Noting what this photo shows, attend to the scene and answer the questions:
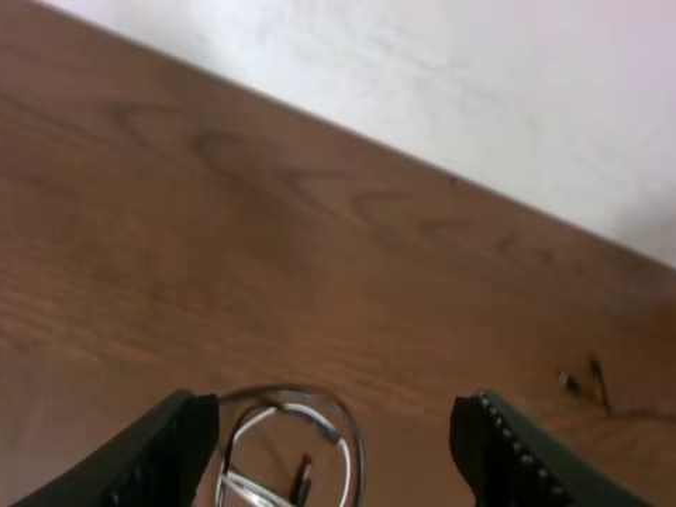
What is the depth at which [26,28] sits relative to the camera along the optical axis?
0.465 meters

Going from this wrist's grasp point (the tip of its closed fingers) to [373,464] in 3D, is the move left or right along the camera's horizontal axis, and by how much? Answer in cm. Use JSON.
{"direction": "right", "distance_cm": 3.8}

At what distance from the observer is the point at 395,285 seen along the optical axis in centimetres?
56.1

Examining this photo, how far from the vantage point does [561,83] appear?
0.511 meters

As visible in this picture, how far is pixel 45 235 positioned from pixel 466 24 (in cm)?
44.9

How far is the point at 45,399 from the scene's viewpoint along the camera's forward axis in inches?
14.45

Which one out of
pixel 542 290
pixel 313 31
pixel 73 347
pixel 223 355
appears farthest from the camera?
pixel 542 290

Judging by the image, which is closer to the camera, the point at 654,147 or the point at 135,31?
the point at 135,31

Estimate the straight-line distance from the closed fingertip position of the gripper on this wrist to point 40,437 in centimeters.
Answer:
36.9

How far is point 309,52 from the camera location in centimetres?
50.8

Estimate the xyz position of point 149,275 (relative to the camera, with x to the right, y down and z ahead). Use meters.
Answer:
(-0.180, 0.021, 0.437)

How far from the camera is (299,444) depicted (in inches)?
17.51

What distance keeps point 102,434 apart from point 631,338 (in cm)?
76.0

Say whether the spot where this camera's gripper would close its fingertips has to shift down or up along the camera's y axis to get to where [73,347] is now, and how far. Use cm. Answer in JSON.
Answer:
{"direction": "down", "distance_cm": 4.6}

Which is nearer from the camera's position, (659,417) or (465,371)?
(465,371)

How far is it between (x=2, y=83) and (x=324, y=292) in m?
0.380

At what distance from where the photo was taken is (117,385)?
39.3 centimetres

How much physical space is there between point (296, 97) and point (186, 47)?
138mm

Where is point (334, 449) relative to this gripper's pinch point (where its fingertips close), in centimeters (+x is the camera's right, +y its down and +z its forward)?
(-0.2, 16.4, 36.3)

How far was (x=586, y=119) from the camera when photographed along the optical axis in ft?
1.814

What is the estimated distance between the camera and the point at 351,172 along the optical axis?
591 millimetres

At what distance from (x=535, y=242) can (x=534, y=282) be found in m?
0.068

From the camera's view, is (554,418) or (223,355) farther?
(554,418)

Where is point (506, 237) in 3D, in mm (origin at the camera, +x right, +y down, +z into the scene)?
(251, -24, 683)

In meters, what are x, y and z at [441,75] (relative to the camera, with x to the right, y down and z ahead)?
(0.117, -0.202, 0.518)

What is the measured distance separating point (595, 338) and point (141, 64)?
0.725 metres

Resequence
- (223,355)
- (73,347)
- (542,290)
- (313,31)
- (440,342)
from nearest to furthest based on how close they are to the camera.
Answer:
(73,347), (223,355), (313,31), (440,342), (542,290)
